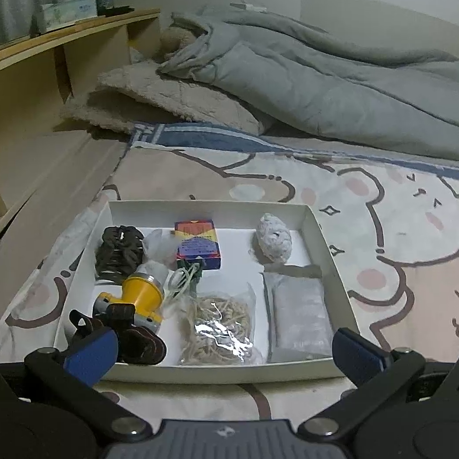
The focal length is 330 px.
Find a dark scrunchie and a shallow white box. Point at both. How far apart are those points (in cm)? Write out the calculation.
Dark scrunchie: at (118, 252), depth ~ 40.4 cm
Shallow white box: at (323, 251), depth ~ 43.4 cm
Difference in the image plane ~ 27.1 cm
Depth difference = 43.4 - 40.4 = 3.0 cm
Straight-line distance = sqrt(difference in the image plane**2 + depth difference**2) = sqrt(27.1**2 + 3.0**2) = 27.3 cm
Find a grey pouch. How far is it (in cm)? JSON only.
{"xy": [297, 318], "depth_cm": 36.5}
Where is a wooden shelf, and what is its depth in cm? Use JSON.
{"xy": [6, 79], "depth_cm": 66.5}
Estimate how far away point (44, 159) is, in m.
0.650
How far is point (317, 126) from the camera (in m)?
0.764
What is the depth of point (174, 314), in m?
0.383
